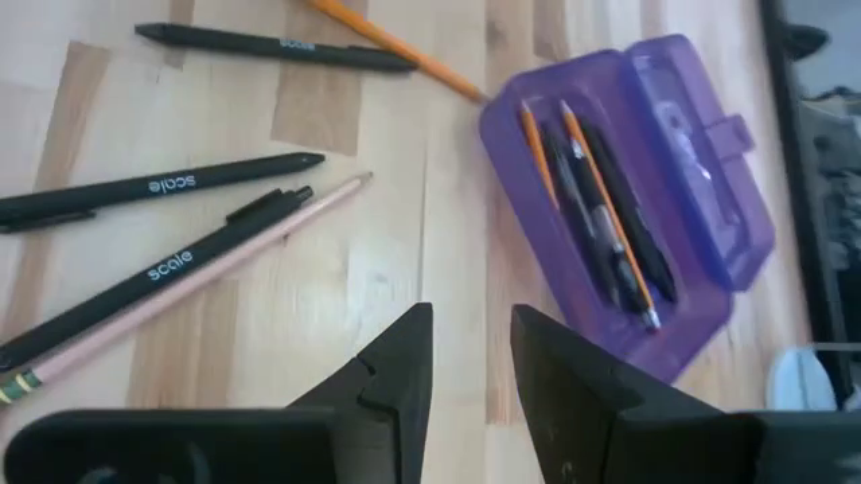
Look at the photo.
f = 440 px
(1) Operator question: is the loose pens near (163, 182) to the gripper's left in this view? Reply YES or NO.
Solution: YES
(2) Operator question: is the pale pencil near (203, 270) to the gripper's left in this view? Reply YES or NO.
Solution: YES
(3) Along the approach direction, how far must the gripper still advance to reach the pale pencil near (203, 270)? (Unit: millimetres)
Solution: 83 mm forward.
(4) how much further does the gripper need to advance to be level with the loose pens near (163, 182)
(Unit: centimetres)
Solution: It's 9.3 cm.
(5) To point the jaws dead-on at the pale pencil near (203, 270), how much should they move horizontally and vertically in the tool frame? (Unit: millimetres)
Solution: Move the gripper 113 mm left and 24 mm down.
